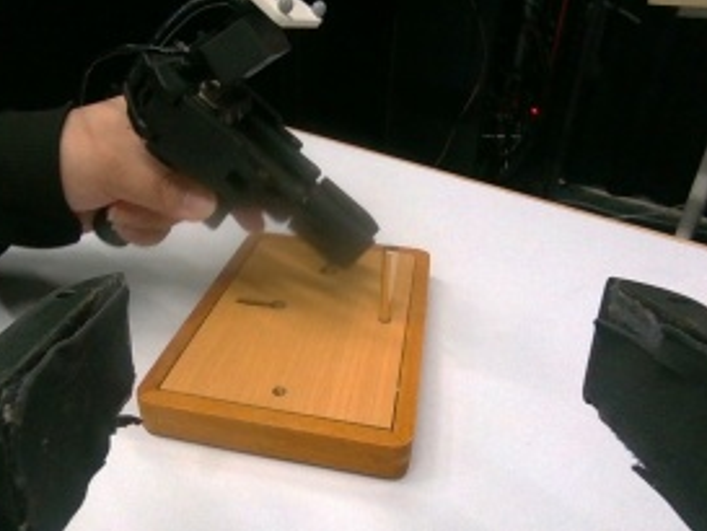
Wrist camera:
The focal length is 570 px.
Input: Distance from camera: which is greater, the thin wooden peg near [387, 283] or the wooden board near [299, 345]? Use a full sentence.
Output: Out of the thin wooden peg near [387, 283] and the wooden board near [299, 345], the one further from the camera is the thin wooden peg.
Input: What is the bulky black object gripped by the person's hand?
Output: It looks like a hand-held tool or gripper device.
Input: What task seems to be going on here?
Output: working on a board with holes
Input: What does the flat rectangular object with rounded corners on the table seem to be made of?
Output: It seems to be made of wood.
